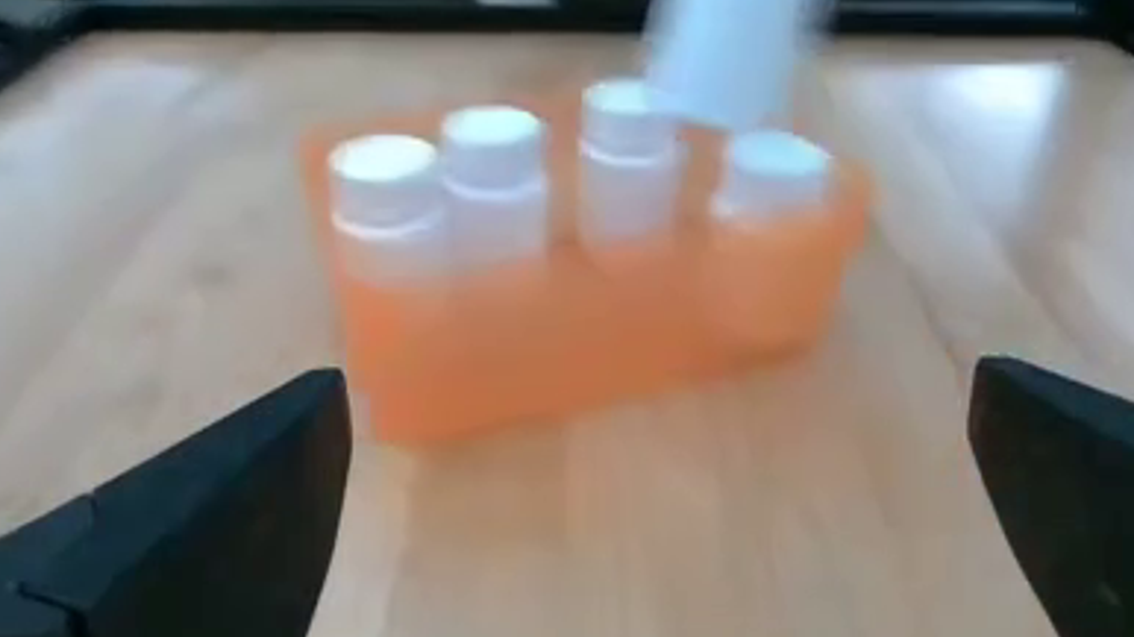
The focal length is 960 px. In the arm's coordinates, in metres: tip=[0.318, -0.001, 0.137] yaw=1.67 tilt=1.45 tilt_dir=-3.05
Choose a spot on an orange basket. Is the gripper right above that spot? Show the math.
Orange basket: at (574, 333)
Spot straight below the gripper: below the picture
Gap right in the picture ≈ -0.006 m
Gap up in the picture ≈ 0.164 m
Picture right, in the arm's axes = (cos(yaw), sin(yaw)) = (cos(1.67), sin(1.67)) = (-0.099, 0.995)
Picture up, in the arm's axes = (-sin(yaw), cos(yaw)) = (-0.995, -0.099)
Move = gap right * picture right + gap up * picture up = -0.006 * (-0.099, 0.995) + 0.164 * (-0.995, -0.099) = (-0.163, -0.022) m
Goal = tip + move = (0.318, -0.001) + (-0.163, -0.022) = (0.155, -0.023) m
Distance to move = sqrt((-0.163)^2 + (-0.022)^2) = 0.164 m
Lined up (within 0.02 m)? 0.164 >= 0.02, so no
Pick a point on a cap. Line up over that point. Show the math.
Cap: at (386, 186)
Spot straight below the gripper: below the picture
Gap right in the picture ≈ -0.068 m
Gap up in the picture ≈ 0.196 m
Picture right, in the arm's axes = (cos(yaw), sin(yaw)) = (cos(1.67), sin(1.67)) = (-0.099, 0.995)
Picture up, in the arm's axes = (-sin(yaw), cos(yaw)) = (-0.995, -0.099)
Move = gap right * picture right + gap up * picture up = -0.068 * (-0.099, 0.995) + 0.196 * (-0.995, -0.099) = (-0.188, -0.087) m
Goal = tip + move = (0.318, -0.001) + (-0.188, -0.087) = (0.130, -0.088) m
Distance to move = sqrt((-0.188)^2 + (-0.087)^2) = 0.207 m
Lined up before the move (within 0.02 m)? 0.207 >= 0.02, so no
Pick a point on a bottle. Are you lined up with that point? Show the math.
Bottle: at (627, 145)
Spot straight below the gripper: below the picture
Gap right in the picture ≈ 0.015 m
Gap up in the picture ≈ 0.252 m
Picture right, in the arm's axes = (cos(yaw), sin(yaw)) = (cos(1.67), sin(1.67)) = (-0.099, 0.995)
Picture up, in the arm's axes = (-sin(yaw), cos(yaw)) = (-0.995, -0.099)
Move = gap right * picture right + gap up * picture up = 0.015 * (-0.099, 0.995) + 0.252 * (-0.995, -0.099) = (-0.252, -0.010) m
Goal = tip + move = (0.318, -0.001) + (-0.252, -0.010) = (0.066, -0.011) m
Distance to move = sqrt((-0.252)^2 + (-0.010)^2) = 0.252 m
Lined up (within 0.02 m)? 0.252 >= 0.02, so no
